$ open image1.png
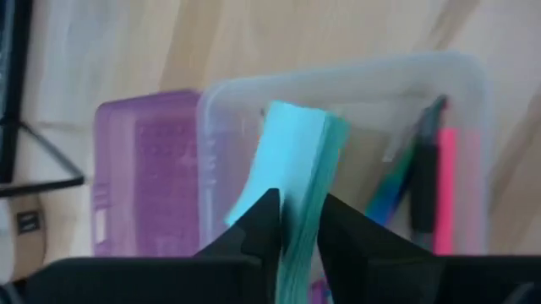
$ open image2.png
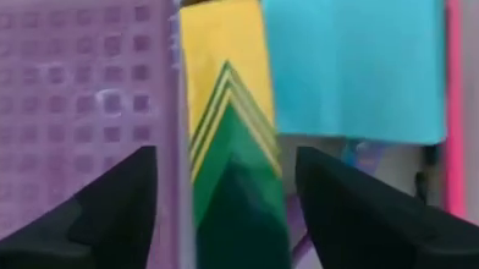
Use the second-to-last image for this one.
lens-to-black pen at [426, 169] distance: 0.13 meters
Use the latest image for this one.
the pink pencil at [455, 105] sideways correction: 0.11 meters to the right
